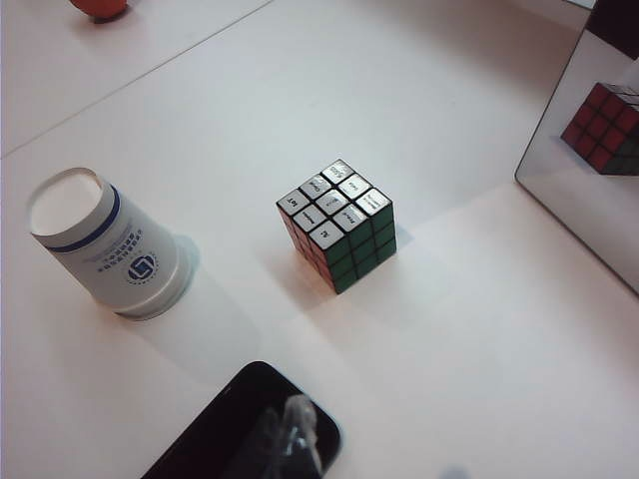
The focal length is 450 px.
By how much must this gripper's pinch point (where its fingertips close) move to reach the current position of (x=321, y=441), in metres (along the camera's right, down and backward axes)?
(0.007, 0.082, -0.170)

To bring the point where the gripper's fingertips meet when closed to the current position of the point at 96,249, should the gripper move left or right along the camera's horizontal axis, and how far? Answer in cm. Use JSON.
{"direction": "left", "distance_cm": 13.3}

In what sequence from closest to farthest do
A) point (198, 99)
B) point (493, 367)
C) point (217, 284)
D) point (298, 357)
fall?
point (493, 367)
point (298, 357)
point (217, 284)
point (198, 99)

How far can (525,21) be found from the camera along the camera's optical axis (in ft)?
1.478

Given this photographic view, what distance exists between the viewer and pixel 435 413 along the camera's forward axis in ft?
0.892

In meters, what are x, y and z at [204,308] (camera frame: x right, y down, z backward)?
(-0.090, 0.053, -0.339)

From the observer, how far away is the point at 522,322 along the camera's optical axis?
0.292m

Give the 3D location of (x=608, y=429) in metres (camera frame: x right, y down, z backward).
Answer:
(0.157, 0.106, -0.252)

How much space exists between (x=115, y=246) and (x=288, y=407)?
14.8 cm

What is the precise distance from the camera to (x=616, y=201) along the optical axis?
11.05 inches

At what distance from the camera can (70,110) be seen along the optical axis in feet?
1.671

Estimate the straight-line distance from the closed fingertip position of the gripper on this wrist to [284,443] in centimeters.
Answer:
19.3

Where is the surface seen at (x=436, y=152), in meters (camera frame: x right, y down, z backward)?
(0.094, -0.072, -0.381)

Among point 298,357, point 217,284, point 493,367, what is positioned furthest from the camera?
point 217,284

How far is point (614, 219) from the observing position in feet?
0.938

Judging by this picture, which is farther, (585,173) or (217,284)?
(217,284)

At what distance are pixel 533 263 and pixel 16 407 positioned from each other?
1.236ft

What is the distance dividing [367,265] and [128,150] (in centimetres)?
28.3

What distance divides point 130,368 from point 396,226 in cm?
22.0

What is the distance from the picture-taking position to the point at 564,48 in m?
0.420

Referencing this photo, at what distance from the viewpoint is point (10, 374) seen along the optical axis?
0.338m

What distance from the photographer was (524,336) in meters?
0.287

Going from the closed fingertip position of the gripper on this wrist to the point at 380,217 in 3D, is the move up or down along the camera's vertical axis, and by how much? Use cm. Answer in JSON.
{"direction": "up", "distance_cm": 5.1}

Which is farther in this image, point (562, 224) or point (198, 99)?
point (198, 99)

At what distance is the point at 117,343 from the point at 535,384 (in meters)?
0.286

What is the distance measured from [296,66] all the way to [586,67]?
292mm
